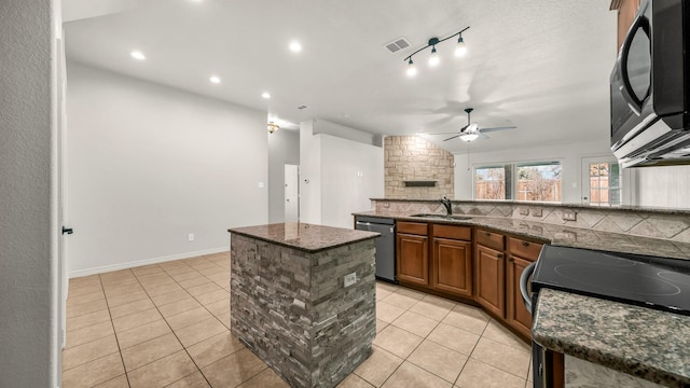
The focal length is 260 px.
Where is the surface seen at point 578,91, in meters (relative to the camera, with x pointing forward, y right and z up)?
(4.16, 3.79, 1.67)

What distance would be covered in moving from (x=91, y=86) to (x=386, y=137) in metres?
6.29

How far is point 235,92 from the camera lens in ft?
14.1

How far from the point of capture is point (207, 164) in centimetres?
457

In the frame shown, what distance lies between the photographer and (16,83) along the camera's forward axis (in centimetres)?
81

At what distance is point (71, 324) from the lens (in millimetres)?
2195

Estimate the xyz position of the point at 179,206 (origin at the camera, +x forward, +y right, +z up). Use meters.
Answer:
(4.28, -2.77, -0.21)

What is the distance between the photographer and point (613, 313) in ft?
2.08

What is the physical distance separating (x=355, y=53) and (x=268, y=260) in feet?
8.73

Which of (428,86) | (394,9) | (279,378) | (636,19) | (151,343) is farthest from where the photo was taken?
(428,86)

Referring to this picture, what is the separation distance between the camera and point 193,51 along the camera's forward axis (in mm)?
3098

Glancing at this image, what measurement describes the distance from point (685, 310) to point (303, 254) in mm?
1339

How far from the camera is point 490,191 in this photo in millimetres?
8195

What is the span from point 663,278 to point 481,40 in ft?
9.07

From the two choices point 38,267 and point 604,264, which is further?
point 604,264

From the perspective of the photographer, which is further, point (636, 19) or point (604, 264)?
point (604, 264)

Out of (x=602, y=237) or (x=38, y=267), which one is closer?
(x=38, y=267)

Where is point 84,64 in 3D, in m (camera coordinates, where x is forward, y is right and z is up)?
(3.42, -3.48, 1.73)

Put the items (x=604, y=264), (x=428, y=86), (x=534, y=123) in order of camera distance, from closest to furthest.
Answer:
(x=604, y=264), (x=428, y=86), (x=534, y=123)

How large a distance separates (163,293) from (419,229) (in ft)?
9.78

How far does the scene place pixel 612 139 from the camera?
133 centimetres

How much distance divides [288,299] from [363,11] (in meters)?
2.52

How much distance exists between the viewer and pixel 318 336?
1431 mm
